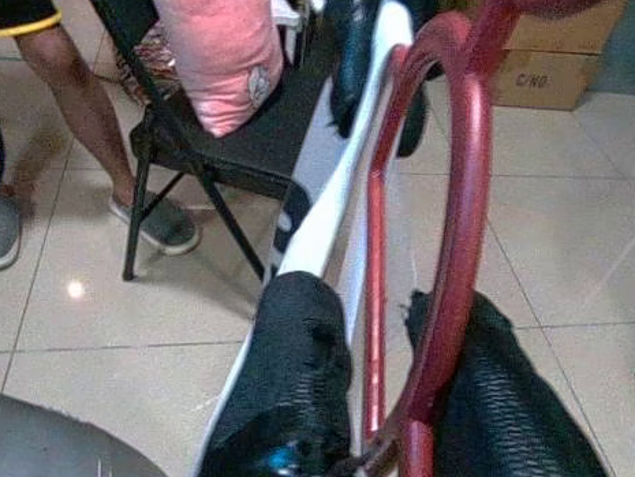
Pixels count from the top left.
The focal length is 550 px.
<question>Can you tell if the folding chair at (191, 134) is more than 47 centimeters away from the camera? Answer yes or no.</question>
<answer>yes</answer>
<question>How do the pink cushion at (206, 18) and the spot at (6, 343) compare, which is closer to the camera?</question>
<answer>The pink cushion at (206, 18) and the spot at (6, 343) differ in depth, and the closer of them is the pink cushion at (206, 18).</answer>
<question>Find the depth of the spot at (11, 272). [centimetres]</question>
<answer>The spot at (11, 272) sits 117.4 centimeters from the camera.</answer>
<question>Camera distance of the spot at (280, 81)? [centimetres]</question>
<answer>The scene depth at the spot at (280, 81) is 109.8 centimeters.</answer>
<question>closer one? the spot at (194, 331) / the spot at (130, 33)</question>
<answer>Checking the spot at (194, 331) against the spot at (130, 33), the one with less depth is the spot at (130, 33).</answer>
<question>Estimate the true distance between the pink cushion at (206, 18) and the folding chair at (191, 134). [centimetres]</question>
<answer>Taking depth into account, the pink cushion at (206, 18) and the folding chair at (191, 134) are 19.8 centimeters apart.</answer>
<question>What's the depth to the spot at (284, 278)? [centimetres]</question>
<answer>From where the picture was taken, the spot at (284, 278) is about 8.4 centimeters away.</answer>
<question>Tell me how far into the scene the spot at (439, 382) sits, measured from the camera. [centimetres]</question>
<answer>The z-distance from the camera to the spot at (439, 382) is 6.8 centimeters.</answer>
